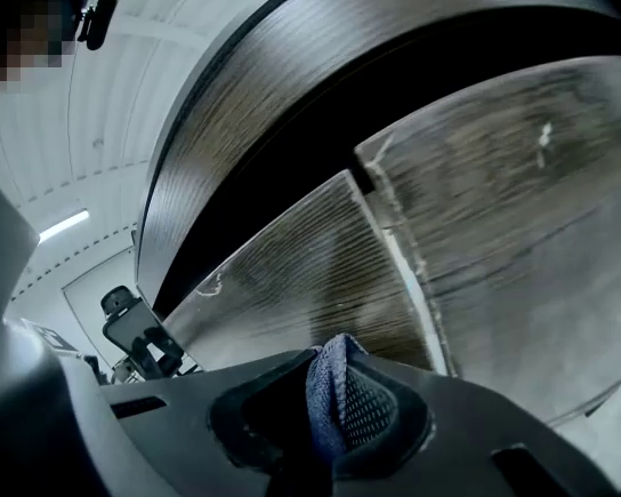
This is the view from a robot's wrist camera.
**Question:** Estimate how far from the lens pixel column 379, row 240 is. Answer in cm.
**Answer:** Depth: 6.7cm.

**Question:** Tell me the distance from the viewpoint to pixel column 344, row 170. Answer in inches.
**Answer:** 2.5in, roughly.

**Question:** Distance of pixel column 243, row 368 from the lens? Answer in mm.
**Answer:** I'd estimate 66mm.

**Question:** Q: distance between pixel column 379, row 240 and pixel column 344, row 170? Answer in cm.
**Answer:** They're about 3.1cm apart.

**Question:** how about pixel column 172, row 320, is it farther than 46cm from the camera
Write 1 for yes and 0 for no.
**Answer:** 0

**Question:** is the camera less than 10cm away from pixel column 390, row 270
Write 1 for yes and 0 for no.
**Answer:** 1

